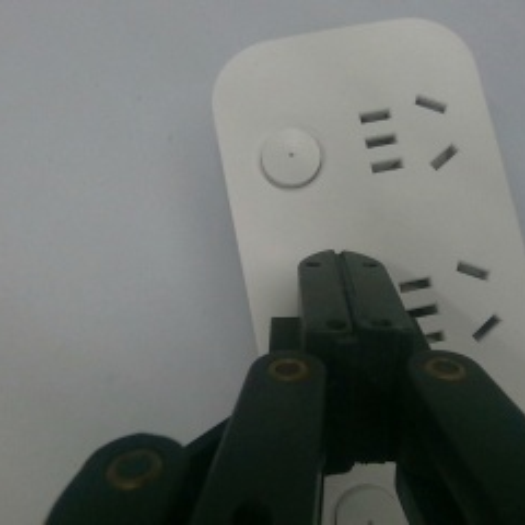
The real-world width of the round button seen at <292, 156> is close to 1.4 centimetres.
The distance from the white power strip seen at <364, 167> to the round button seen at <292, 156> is 1.7 centimetres.
